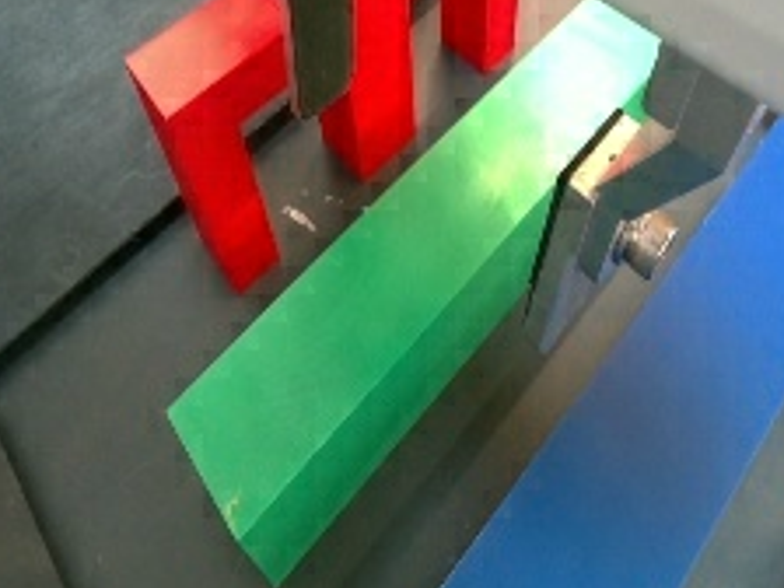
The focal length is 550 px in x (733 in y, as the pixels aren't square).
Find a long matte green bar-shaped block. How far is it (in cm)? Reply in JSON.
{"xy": [302, 411], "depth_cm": 14.7}
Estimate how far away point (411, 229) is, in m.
0.171
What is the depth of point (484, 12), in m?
0.234
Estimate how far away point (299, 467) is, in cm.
14.0
